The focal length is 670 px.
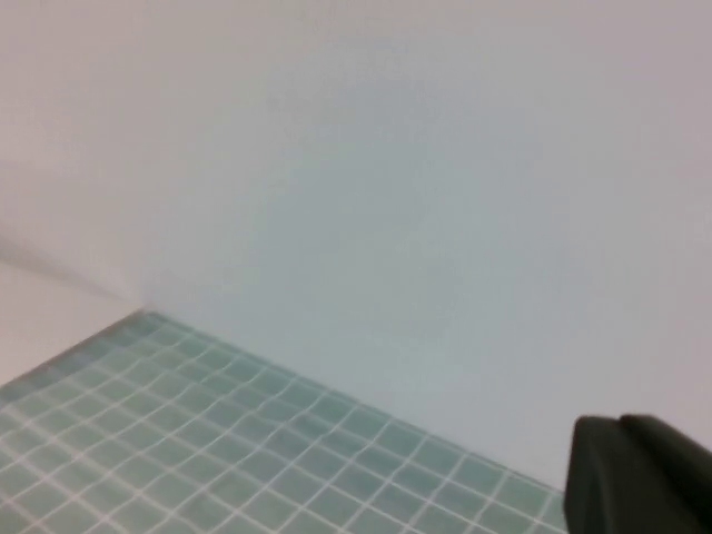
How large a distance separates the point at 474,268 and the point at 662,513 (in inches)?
20.46

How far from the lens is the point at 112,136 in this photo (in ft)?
2.61

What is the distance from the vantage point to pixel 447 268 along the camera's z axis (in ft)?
2.01

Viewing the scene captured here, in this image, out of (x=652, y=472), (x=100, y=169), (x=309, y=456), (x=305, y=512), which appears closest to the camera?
(x=652, y=472)

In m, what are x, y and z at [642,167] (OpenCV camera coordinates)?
(0.209, -0.076, 0.479)

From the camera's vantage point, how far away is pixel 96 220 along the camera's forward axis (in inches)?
35.12

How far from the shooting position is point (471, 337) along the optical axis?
63.5 centimetres

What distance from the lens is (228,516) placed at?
630 millimetres

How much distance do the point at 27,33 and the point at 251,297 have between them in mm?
411

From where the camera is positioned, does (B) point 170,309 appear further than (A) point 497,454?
Yes

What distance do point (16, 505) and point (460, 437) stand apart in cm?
43.8

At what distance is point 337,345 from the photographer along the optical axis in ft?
2.43

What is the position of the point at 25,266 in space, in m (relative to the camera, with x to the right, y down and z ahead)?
(-0.498, -0.014, 1.050)

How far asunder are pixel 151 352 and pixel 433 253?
440 mm

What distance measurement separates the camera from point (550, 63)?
482 mm

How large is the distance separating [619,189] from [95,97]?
0.58 m

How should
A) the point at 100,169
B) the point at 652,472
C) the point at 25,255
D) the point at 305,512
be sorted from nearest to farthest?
the point at 652,472, the point at 305,512, the point at 100,169, the point at 25,255

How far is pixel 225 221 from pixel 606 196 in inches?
16.29

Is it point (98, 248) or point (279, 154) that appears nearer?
point (279, 154)

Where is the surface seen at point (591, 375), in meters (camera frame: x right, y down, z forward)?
(0.210, 0.086, 0.582)

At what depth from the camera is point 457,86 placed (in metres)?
0.53

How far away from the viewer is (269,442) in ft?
2.37

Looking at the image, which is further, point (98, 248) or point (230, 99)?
point (98, 248)
